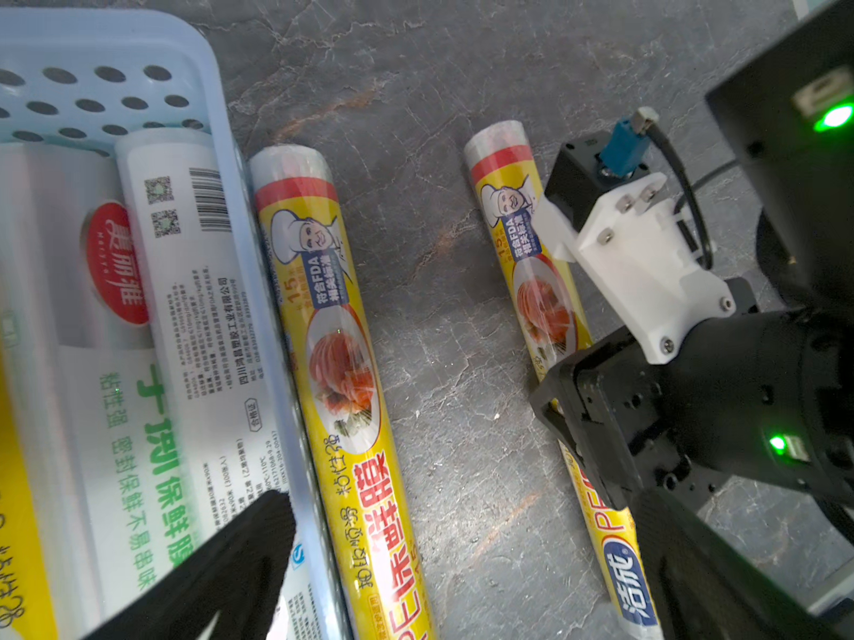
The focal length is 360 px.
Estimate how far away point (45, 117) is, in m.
0.14
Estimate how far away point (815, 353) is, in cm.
10.4
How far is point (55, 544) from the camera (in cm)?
13.8
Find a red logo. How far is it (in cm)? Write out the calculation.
Position in the image: (107, 238)
Endpoints: (100, 205), (123, 319)
Apparent span = sqrt((123 - 100)^2 + (319 - 205)^2) = 116 px
Actual span ≈ 4.7 cm
Depth = focal length * actual span / apparent span = 360 * 4.7 / 116 = 14.6 cm
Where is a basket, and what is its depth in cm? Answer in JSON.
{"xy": [61, 76], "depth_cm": 12.9}
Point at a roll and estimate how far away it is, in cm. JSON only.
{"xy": [295, 194], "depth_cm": 17.5}
